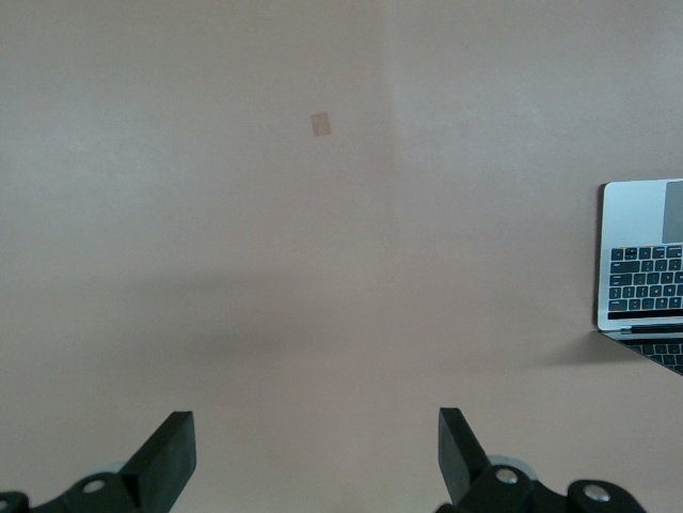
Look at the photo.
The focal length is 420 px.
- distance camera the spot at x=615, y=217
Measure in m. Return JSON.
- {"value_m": 0.564}
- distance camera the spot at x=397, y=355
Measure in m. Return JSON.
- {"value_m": 0.609}
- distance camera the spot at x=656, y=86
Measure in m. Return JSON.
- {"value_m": 0.540}
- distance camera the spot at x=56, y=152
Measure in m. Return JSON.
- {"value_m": 0.575}
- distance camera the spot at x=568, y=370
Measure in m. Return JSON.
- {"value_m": 0.607}
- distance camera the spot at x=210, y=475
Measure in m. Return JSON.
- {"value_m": 0.649}
